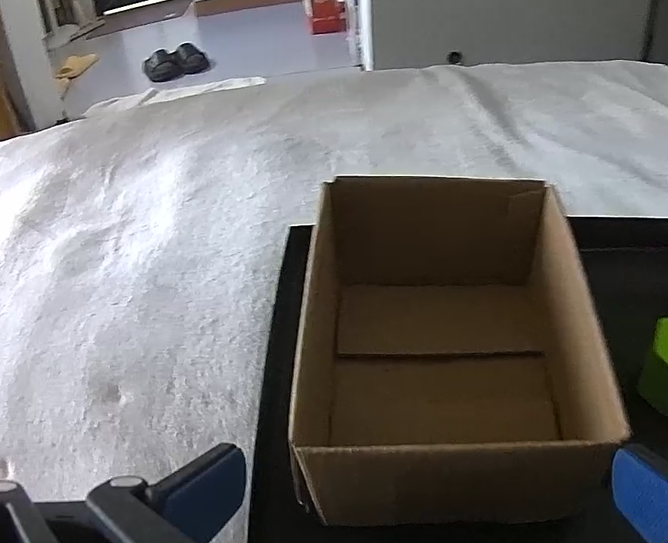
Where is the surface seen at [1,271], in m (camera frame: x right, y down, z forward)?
(-0.333, -0.006, 0.499)

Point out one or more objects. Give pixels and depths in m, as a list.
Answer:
- empty brown cardboard box [445, 351]: 0.342 m
- white blanket [53, 298]: 0.451 m

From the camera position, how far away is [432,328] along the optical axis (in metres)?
0.359

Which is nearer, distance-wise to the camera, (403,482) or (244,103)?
(403,482)

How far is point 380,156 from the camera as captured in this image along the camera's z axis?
1.862 ft

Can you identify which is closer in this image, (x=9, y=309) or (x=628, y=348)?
(x=628, y=348)

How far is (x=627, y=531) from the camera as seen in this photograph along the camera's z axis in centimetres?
25.3

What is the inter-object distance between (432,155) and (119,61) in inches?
80.85

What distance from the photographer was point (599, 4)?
4.654ft

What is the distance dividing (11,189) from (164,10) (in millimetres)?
2399

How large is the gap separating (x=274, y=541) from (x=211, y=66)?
1944 millimetres

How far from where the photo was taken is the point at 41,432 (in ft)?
1.136

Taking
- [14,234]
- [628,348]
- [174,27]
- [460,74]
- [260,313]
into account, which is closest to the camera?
[628,348]

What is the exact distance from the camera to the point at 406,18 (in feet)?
4.855

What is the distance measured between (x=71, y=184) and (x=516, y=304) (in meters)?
0.509

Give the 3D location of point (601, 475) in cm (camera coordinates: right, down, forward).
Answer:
(11.6, 9.0, 22.0)

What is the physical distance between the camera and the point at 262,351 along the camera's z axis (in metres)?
0.379

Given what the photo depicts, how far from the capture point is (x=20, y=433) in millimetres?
348
